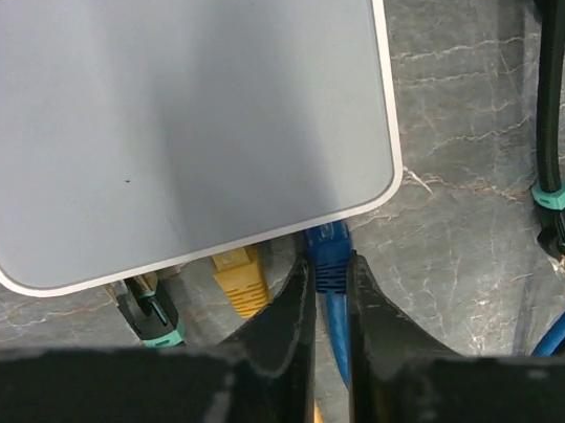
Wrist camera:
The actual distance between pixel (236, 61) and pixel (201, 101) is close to 1.2 cm.
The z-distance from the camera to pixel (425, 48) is 12.1 cm.
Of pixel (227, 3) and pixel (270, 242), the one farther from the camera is pixel (270, 242).
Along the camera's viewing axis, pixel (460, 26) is 11.9 cm out.
